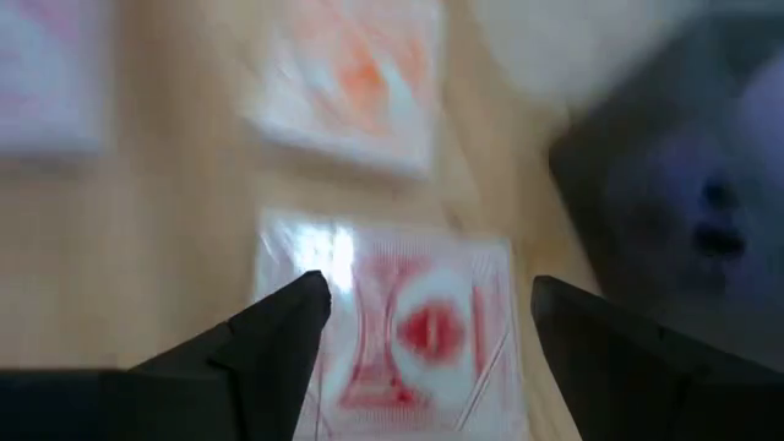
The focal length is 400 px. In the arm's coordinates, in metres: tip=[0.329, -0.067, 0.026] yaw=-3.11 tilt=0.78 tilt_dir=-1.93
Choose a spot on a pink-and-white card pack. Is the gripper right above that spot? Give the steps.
Pink-and-white card pack: pixel (418, 379)
Going straight down, the gripper lands at: (384, 308)
Offset right in the picture ≈ 0.013 m
Offset up in the picture ≈ -0.023 m
Picture right, in the arm's axes = (cos(yaw), sin(yaw)) = (cos(-3.11), sin(-3.11)) = (-1.000, -0.032)
Picture up, in the arm's axes = (-sin(yaw), cos(yaw)) = (0.032, -1.000)
Move = offset right * picture right + offset up * picture up = 0.013 * (-1.000, -0.032) + (-0.023) * (0.032, -1.000) = (-0.014, 0.023) m
Goal = tip + move = (0.329, -0.067) + (-0.014, 0.023) = (0.315, -0.044) m
Distance to move = sqrt((-0.014)^2 + 0.023^2) = 0.027 m
Lined up (within 0.02 m)? 0.027 >= 0.02, so no
